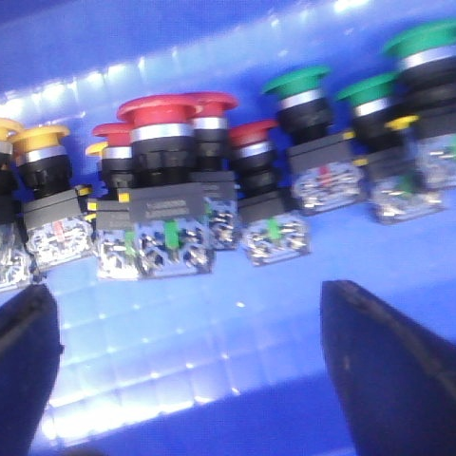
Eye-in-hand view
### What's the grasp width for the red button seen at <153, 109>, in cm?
1.2 centimeters

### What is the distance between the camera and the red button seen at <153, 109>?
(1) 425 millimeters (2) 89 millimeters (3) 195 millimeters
(3) 195 millimeters

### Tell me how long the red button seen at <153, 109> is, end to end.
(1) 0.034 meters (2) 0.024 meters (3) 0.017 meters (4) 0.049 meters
(1) 0.034 meters

